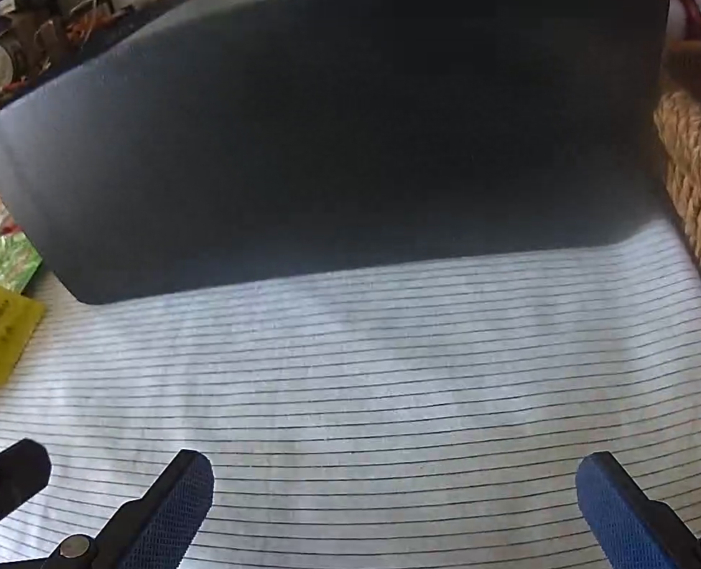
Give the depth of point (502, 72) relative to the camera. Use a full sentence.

Point (502, 72) appears at a camera distance of 0.131 m.

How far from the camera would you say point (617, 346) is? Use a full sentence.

Point (617, 346) appears at a camera distance of 0.140 m.

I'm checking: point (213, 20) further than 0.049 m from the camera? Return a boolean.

true

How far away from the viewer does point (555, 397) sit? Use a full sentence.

From the lens, point (555, 397) is about 0.133 m away.

